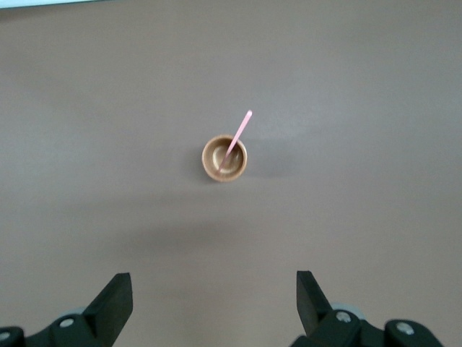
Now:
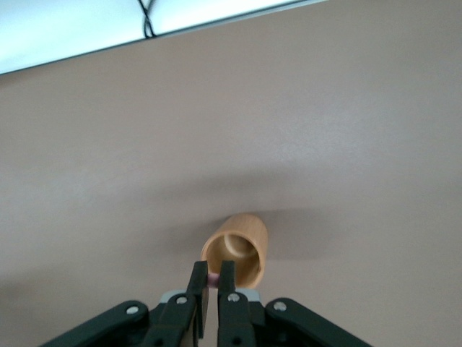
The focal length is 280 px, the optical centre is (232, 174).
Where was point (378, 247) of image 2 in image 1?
[322, 170]
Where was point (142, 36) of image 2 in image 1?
out of view
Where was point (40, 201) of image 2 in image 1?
[54, 119]
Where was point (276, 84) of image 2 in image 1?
[261, 43]
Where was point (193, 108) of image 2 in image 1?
[195, 54]
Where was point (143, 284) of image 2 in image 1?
[141, 193]
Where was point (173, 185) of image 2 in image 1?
[174, 114]
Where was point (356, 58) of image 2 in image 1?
[319, 31]
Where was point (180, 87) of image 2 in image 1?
[186, 36]
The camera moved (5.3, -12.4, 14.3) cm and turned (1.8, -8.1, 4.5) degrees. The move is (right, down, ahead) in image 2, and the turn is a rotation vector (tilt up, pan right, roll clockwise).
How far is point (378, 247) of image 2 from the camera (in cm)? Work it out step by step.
Same point in image 1: (322, 170)
Lens distortion: small
With the camera's turn undone = (322, 170) rotated by (-1.8, 8.1, -4.5) degrees = (368, 170)
Parallax in y = 170 - 247 = -77 px
Pixels from centre = 170 - 174 = -4 px
Depth = (focal length × move down - pixels from centre × move ahead) / parallax = (280 × (-12.4) - (-4) × 14.3) / (-77) = (-3472 - (-57.2)) / (-77) = -3414.8 / (-77) = 44.3 cm
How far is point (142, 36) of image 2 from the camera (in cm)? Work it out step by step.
Same point in image 1: out of view, so can't triangulate
Estimated depth ≈ 48.8 cm
